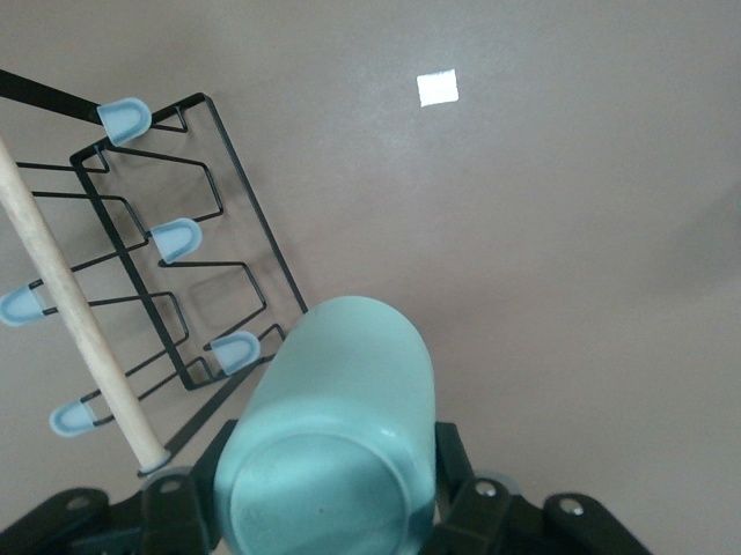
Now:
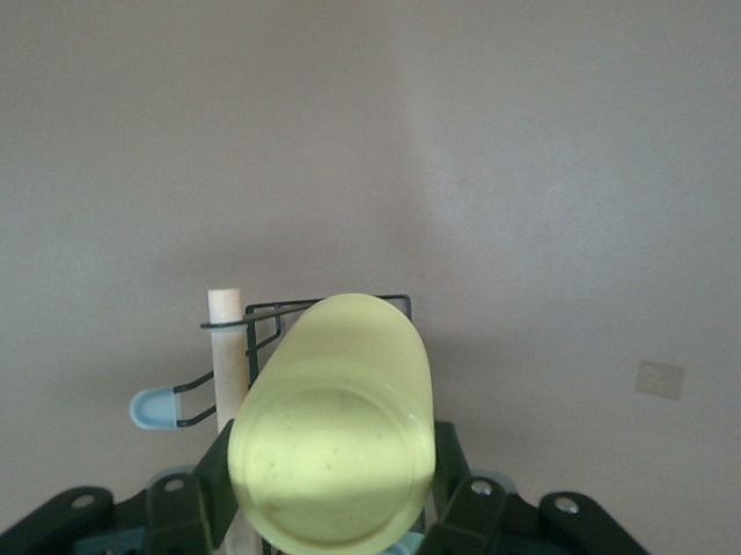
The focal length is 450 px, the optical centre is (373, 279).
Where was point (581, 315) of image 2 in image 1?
[355, 59]
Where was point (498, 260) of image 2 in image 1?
[270, 37]
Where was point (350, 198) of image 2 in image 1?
[121, 28]
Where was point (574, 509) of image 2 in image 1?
on the gripper
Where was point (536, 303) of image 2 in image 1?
[315, 63]
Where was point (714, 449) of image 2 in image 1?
[496, 132]
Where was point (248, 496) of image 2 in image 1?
moved
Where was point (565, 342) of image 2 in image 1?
[351, 89]
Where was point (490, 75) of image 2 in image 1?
out of view
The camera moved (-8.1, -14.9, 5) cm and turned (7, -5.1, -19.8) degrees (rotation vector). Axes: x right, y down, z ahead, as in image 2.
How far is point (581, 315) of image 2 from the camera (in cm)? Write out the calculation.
In image 1: (355, 59)
Lens distortion: small
Without the rotation = (355, 59) rotated by (-7, 5.1, 19.8) degrees = (458, 134)
Disparity in y = 134 − 315 = -181 px
Pixels from centre = 134 − 279 = -145 px
Depth = (focal length × move down − pixels from centre × move ahead) / disparity = (450 × (-14.9) − (-145) × 5) / (-181) = (-6705 − (-725)) / (-181) = -5980 / (-181) = 33.0 cm
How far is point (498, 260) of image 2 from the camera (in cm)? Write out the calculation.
In image 1: (270, 37)
Lens distortion: small
Without the rotation = (270, 37) rotated by (-7, 5.1, 19.8) degrees = (388, 92)
Disparity in y = 92 − 260 = -168 px
Pixels from centre = 92 − 279 = -187 px
Depth = (focal length × move down − pixels from centre × move ahead) / disparity = (450 × (-14.9) − (-187) × 5) / (-168) = (-6705 − (-935)) / (-168) = -5770 / (-168) = 34.3 cm
